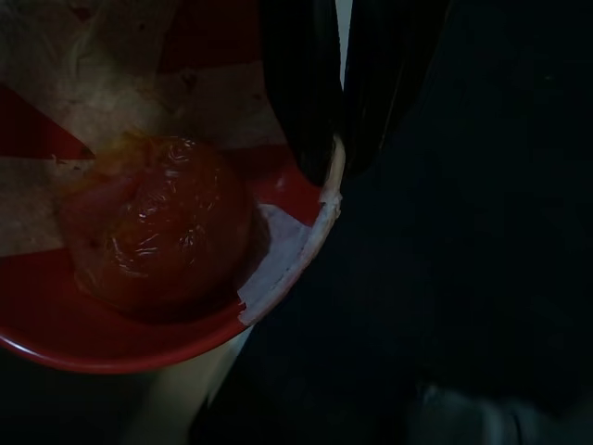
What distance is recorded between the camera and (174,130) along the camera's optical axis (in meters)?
0.174

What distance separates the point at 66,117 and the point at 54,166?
22mm

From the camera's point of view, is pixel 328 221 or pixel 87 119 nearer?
pixel 328 221

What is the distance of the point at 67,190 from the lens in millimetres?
159

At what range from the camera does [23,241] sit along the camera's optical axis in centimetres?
14.2

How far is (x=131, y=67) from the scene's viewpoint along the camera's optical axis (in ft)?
0.537

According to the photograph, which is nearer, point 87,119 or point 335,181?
point 335,181

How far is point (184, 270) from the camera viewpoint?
13.8 cm

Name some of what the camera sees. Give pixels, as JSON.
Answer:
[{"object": "red-and-white bowl", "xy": [112, 324]}]

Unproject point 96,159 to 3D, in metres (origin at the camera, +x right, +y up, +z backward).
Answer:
(-0.089, 0.031, -0.162)

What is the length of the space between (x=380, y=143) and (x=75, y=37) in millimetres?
147

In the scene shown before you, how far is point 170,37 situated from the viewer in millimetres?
159

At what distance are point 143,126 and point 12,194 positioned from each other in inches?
2.35

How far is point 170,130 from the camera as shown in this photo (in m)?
0.174

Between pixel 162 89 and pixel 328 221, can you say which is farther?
pixel 162 89

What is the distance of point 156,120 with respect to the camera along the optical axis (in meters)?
0.171

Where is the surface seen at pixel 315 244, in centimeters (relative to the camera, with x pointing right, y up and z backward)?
(0.4, -0.4, -8.6)

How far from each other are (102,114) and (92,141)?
0.044ft
